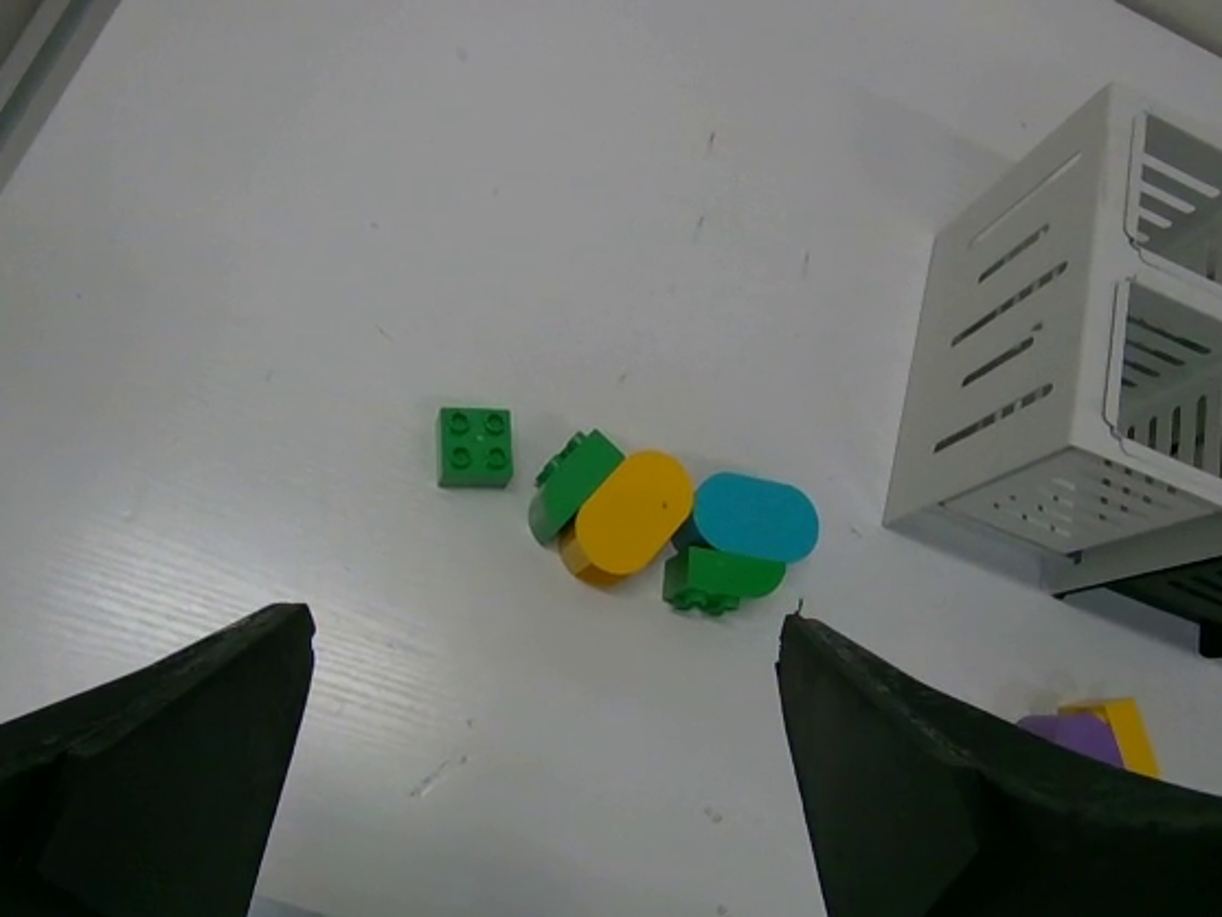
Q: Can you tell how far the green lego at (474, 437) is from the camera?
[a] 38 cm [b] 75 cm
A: [a] 38 cm
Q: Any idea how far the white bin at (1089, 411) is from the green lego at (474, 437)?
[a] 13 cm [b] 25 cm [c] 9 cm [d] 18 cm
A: [b] 25 cm
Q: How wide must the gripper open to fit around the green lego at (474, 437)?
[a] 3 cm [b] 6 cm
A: [a] 3 cm
